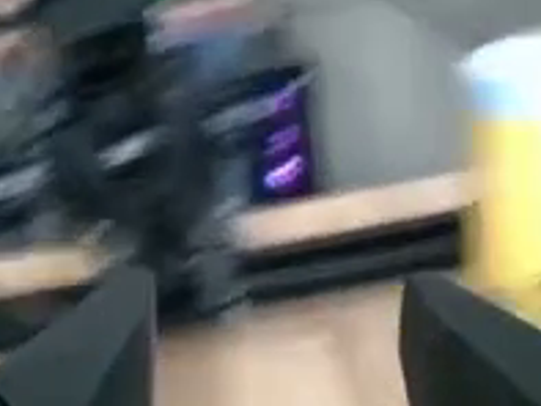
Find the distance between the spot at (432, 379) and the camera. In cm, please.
~9.8cm
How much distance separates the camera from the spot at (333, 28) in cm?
~451.0cm
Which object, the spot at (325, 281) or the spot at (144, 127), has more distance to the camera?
the spot at (325, 281)
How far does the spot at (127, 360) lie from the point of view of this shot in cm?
~8.2cm
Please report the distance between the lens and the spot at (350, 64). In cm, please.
~393.7cm
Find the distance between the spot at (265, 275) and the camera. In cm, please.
~80.3cm
